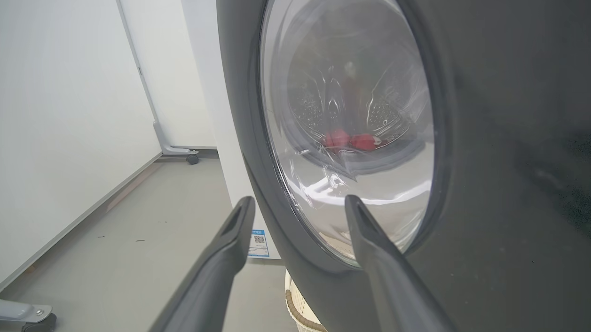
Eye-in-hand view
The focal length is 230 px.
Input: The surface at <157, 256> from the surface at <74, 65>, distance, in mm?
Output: 660 millimetres
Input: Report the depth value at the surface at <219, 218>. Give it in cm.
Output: 77.0 centimetres
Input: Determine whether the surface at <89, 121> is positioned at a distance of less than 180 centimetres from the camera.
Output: Yes
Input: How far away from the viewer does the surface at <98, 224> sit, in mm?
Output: 757 millimetres
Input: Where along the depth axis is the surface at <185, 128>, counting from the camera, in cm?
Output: 109.0 centimetres
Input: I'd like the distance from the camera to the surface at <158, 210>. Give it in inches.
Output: 32.0 inches
